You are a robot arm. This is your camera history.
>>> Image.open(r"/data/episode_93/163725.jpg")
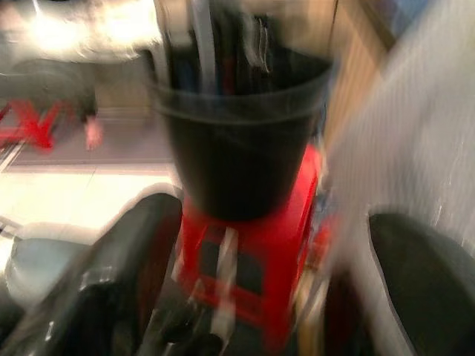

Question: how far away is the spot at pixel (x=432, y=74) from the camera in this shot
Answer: 26.7 centimetres

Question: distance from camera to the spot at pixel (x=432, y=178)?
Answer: 24.4 centimetres

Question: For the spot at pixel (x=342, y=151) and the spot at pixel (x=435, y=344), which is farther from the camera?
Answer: the spot at pixel (x=342, y=151)

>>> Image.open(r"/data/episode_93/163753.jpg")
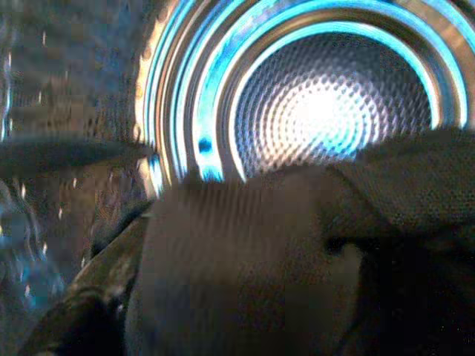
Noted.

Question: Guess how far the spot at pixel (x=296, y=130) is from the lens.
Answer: 47.2 centimetres

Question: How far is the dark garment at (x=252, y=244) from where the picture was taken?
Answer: 5.8 centimetres

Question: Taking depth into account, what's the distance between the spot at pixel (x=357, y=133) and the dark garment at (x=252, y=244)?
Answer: 43.0 centimetres

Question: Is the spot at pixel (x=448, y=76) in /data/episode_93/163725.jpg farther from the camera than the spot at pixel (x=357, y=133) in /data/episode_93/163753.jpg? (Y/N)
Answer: N

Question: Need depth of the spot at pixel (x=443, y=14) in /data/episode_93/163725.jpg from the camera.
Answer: 25.9 centimetres

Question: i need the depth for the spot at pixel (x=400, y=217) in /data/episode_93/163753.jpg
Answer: 5.9 centimetres

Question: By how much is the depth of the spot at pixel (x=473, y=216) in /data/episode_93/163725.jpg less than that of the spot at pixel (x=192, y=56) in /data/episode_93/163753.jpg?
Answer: 27.2 centimetres

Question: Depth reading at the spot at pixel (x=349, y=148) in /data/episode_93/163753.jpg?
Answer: 44.6 centimetres

